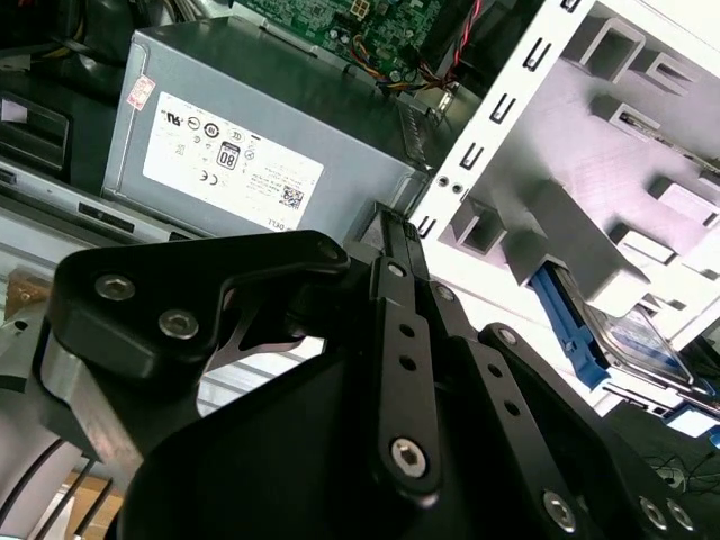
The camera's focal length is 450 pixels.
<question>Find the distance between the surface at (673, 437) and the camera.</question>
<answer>1711 mm</answer>
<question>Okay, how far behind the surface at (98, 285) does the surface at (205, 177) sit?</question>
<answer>136 mm</answer>
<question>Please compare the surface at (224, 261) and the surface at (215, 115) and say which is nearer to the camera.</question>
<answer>the surface at (224, 261)</answer>
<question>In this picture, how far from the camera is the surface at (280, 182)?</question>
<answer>211 mm</answer>
